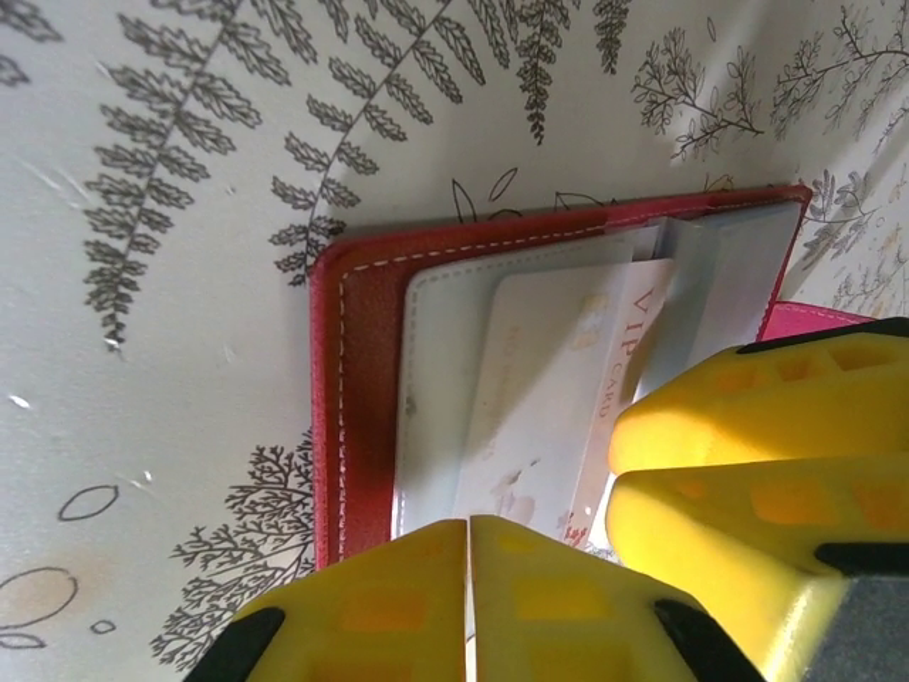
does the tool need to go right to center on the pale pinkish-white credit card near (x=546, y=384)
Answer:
yes
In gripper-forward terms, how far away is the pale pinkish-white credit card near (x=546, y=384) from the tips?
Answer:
Around 2.4 centimetres forward.
